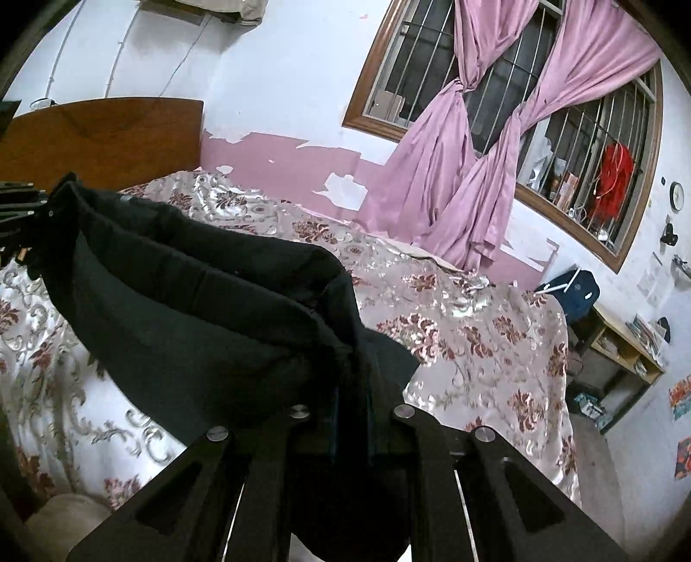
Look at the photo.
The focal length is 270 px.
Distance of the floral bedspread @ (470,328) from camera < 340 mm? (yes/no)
no
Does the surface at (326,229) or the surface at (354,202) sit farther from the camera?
surface at (354,202)
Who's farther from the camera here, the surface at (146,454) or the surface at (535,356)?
surface at (535,356)
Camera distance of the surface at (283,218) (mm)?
1048
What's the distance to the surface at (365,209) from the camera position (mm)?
1244
